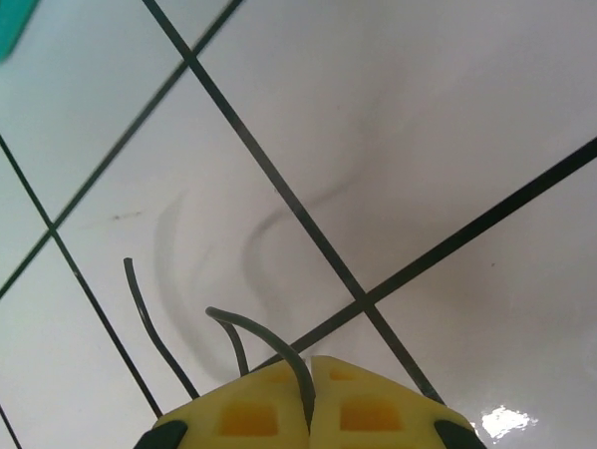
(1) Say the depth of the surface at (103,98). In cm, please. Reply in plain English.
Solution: 15.4 cm or so.
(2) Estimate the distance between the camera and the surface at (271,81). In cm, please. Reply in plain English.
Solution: Approximately 12.4 cm.
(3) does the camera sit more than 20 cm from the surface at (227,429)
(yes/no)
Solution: no
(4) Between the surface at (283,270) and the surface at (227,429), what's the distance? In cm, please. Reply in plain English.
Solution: They're about 6.4 cm apart.
